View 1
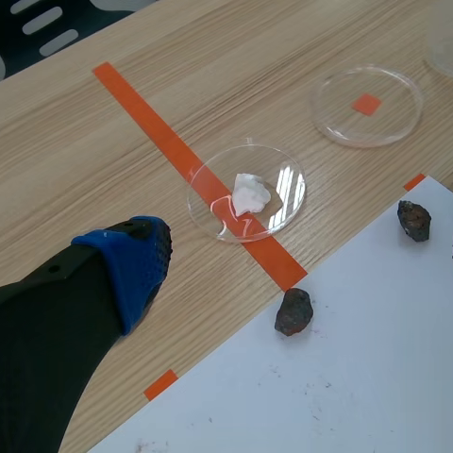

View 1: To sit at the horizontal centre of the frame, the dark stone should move left.
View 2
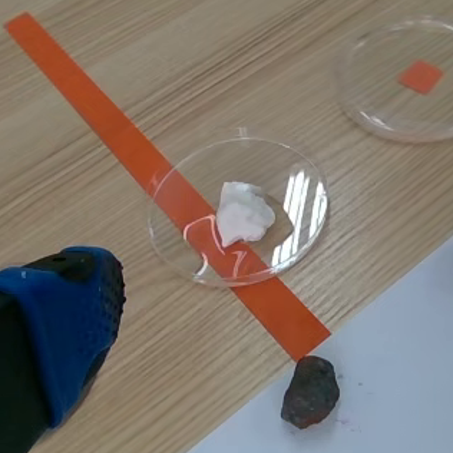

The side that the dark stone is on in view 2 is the right.
